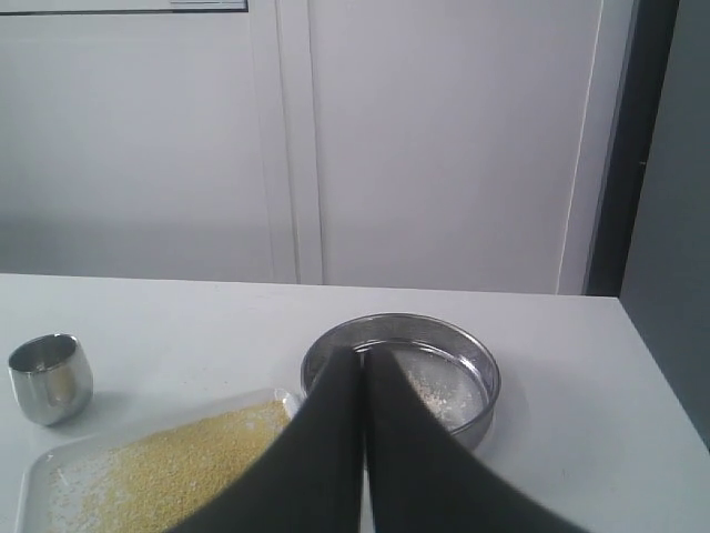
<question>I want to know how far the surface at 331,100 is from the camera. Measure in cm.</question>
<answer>It's 113.6 centimeters away.</answer>
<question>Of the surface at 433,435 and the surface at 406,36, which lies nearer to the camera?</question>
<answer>The surface at 433,435 is in front.</answer>
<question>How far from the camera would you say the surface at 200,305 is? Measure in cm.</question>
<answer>Looks like 79.7 centimeters.</answer>
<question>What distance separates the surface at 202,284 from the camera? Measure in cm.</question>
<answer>Estimated at 85.4 centimeters.</answer>
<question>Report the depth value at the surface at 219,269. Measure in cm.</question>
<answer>It's about 132.7 centimeters away.</answer>
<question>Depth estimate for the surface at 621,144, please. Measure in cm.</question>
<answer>The camera is 107.8 centimeters from the surface at 621,144.</answer>
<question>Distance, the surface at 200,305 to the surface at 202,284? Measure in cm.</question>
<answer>Roughly 6.4 centimeters.</answer>
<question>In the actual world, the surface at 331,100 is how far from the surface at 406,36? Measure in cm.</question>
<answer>approx 19.5 centimeters</answer>
